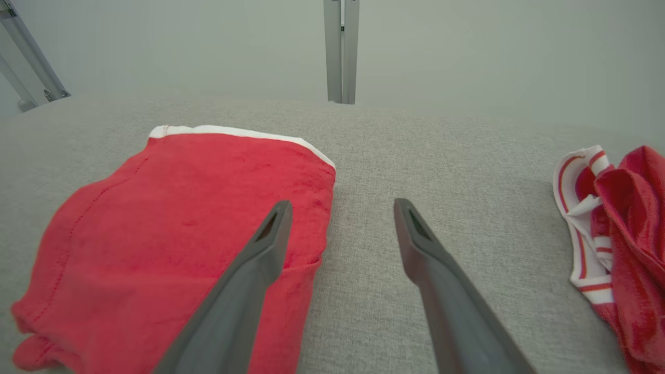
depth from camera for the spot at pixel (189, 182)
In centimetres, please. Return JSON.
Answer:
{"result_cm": 16.3}
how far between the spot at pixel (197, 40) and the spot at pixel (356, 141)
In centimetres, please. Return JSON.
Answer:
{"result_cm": 64.8}
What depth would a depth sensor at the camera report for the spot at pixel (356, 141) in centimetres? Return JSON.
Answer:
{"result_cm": 29.1}
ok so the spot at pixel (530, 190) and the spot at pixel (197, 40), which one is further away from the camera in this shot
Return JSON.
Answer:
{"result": "spot at pixel (197, 40)"}
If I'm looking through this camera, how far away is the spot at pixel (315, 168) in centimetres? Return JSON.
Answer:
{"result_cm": 18.5}
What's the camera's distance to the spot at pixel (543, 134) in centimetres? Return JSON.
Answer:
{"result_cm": 31.4}
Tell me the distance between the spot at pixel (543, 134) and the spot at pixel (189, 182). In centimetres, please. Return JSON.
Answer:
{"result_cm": 39.2}
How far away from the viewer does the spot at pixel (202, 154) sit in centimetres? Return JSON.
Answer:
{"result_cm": 17.6}
